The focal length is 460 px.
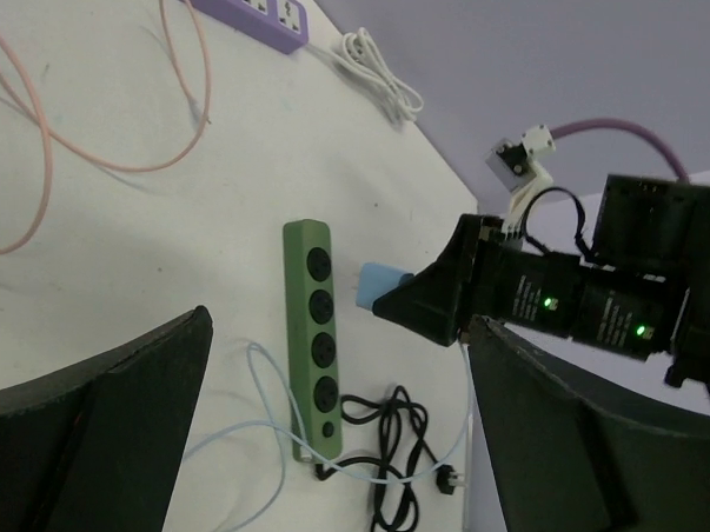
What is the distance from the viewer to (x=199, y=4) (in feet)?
1.426

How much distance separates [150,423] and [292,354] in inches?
14.53

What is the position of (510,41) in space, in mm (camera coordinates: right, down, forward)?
(208, -299, 611)

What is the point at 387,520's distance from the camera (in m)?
0.569

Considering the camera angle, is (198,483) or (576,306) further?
(198,483)

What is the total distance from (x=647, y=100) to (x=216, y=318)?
66.6 cm

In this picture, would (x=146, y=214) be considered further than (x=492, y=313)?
Yes

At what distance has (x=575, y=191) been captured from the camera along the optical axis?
2.899ft

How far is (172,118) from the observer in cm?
40.3

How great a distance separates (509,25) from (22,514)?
2.205 ft

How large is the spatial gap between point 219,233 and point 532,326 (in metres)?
0.282

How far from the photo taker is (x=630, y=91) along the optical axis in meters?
0.649

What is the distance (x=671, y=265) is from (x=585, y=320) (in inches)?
2.35

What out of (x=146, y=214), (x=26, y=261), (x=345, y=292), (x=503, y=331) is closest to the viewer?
(x=503, y=331)

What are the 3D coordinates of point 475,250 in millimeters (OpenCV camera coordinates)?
(86, -11, 331)

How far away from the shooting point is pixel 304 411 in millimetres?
456

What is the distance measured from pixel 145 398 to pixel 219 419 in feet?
1.056

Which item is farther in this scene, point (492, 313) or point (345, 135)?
point (345, 135)

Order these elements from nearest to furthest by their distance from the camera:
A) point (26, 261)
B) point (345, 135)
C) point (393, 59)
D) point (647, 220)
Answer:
point (647, 220), point (26, 261), point (345, 135), point (393, 59)

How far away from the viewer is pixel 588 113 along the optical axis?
702mm

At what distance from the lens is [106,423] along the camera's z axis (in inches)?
3.47

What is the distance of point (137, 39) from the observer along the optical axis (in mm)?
387

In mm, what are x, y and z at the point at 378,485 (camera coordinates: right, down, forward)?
(28, 263, 547)
